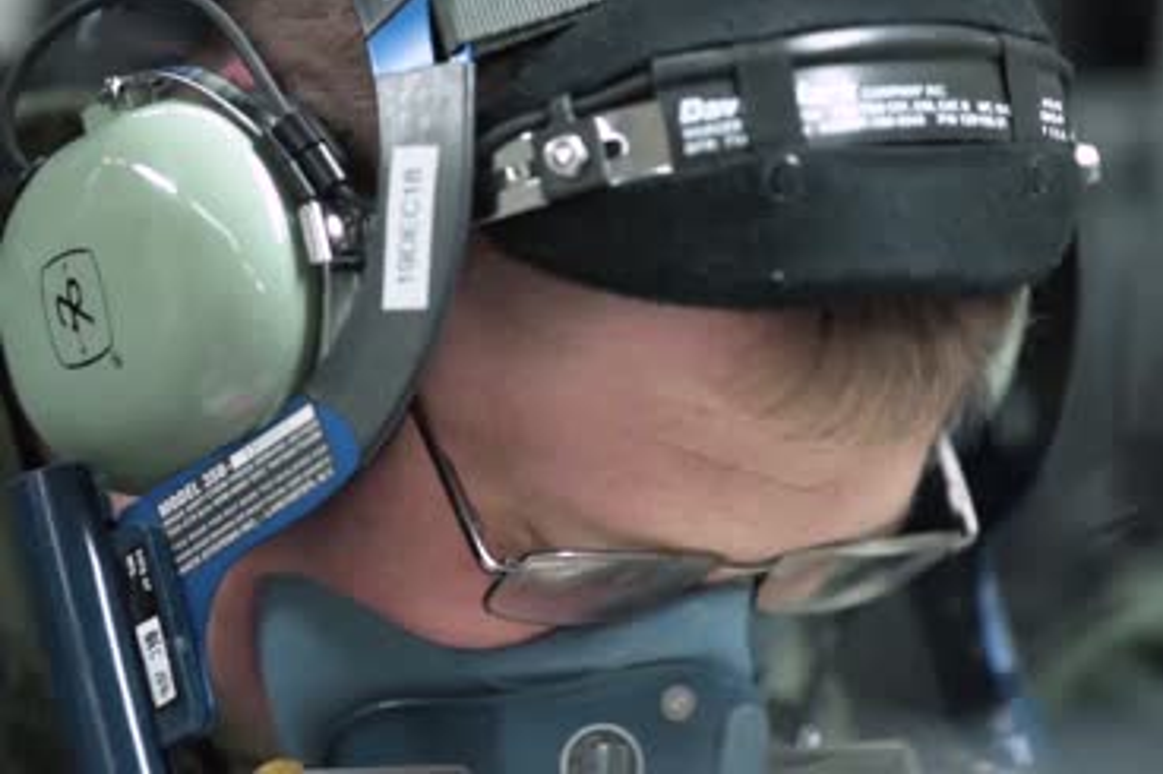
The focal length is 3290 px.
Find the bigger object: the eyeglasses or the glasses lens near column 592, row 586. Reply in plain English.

In reality, between the eyeglasses and the glasses lens near column 592, row 586, the bigger object is the eyeglasses.

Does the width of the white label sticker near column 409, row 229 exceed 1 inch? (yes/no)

No.

